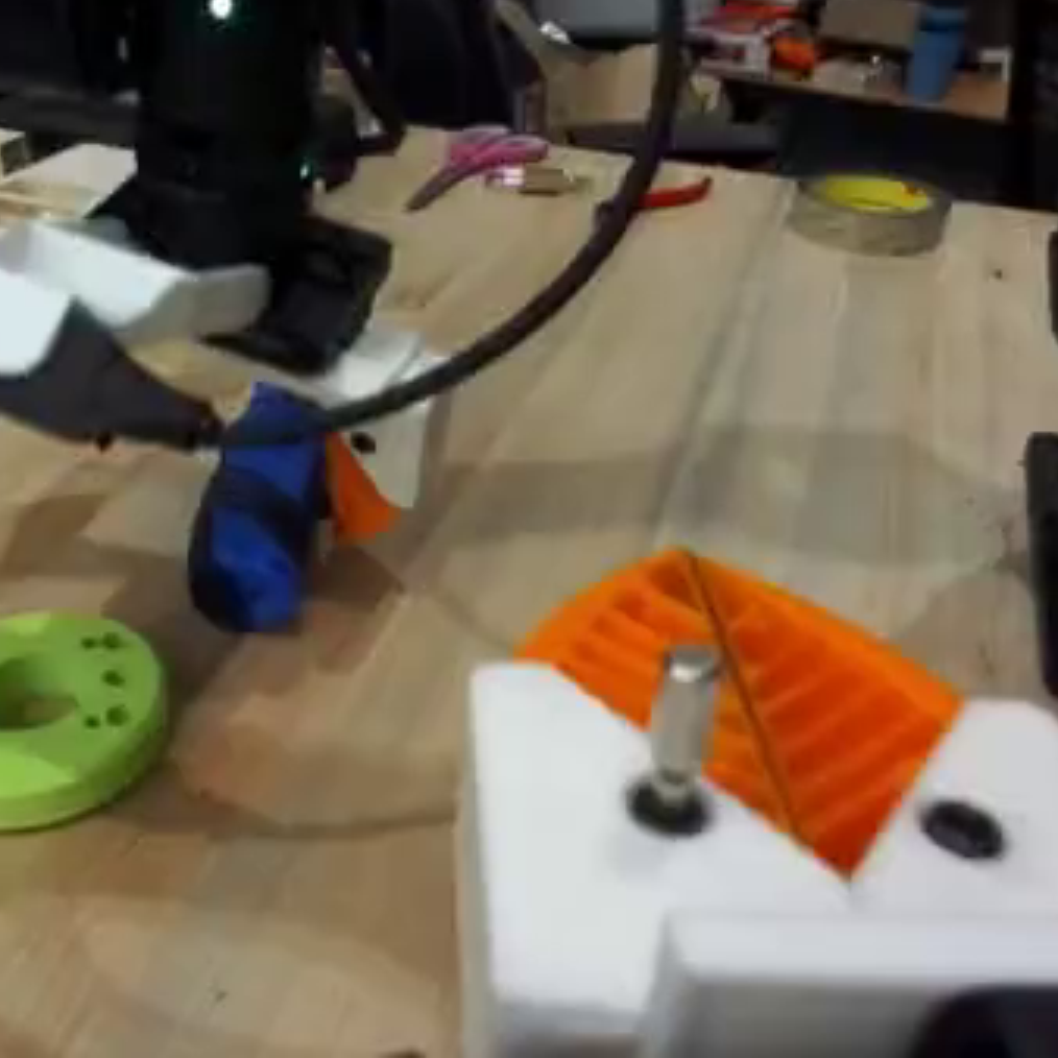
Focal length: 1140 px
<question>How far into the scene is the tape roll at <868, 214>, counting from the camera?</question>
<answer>~30.5 in</answer>
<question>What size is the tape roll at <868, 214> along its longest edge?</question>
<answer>~4.1 in</answer>
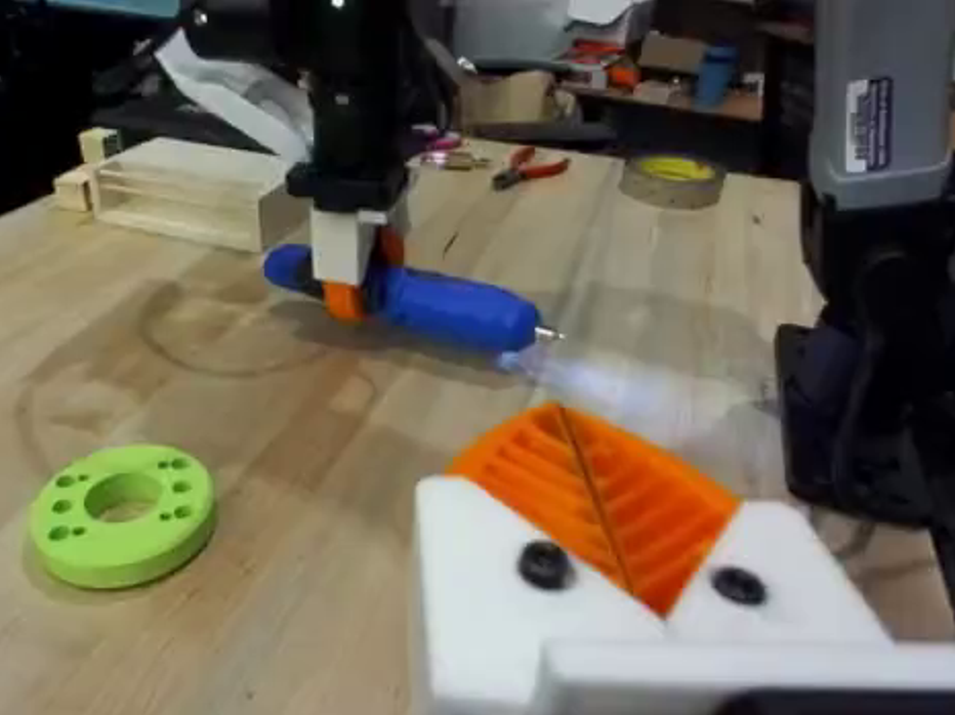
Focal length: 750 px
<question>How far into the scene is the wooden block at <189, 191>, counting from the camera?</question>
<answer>~27.1 in</answer>
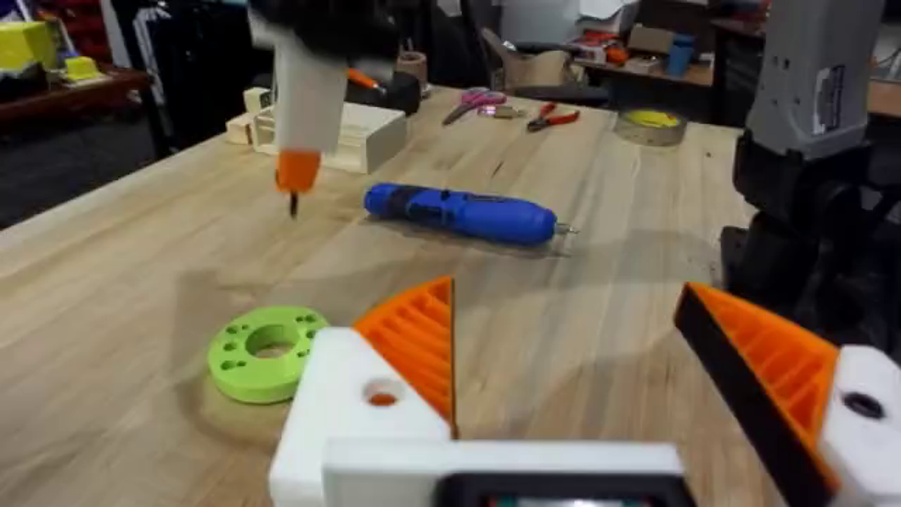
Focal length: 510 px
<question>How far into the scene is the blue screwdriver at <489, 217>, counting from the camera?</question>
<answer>~20.2 in</answer>
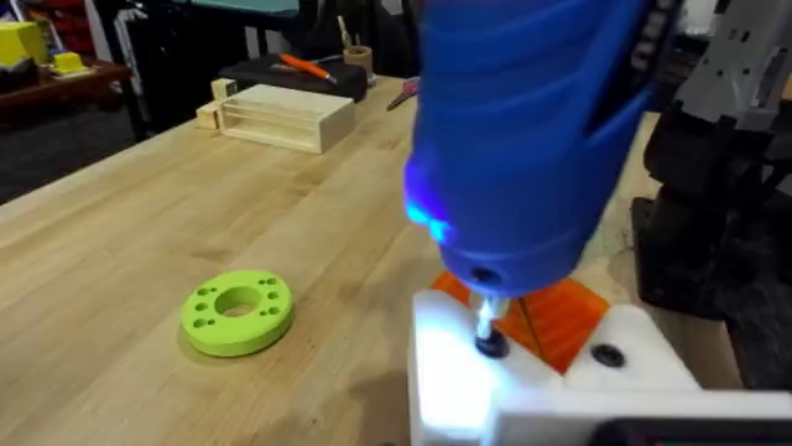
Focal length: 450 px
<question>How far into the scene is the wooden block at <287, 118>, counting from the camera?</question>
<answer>~26.8 in</answer>
